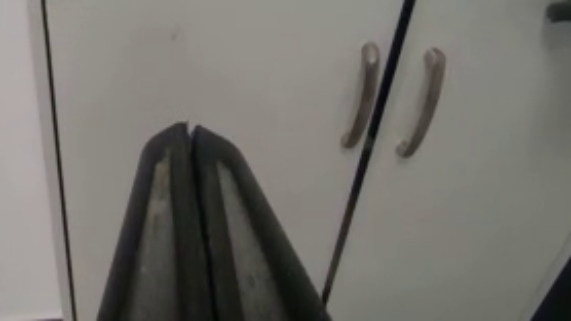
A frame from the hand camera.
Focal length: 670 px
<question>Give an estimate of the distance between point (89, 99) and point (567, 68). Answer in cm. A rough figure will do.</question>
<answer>About 41 centimeters, straight-line.</answer>
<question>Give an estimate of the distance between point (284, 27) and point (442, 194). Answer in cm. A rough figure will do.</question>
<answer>About 27 centimeters, straight-line.</answer>
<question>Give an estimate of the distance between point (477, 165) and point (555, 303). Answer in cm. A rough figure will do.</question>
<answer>About 51 centimeters, straight-line.</answer>
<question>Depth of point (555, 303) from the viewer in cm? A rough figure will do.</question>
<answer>111 centimeters or so.</answer>
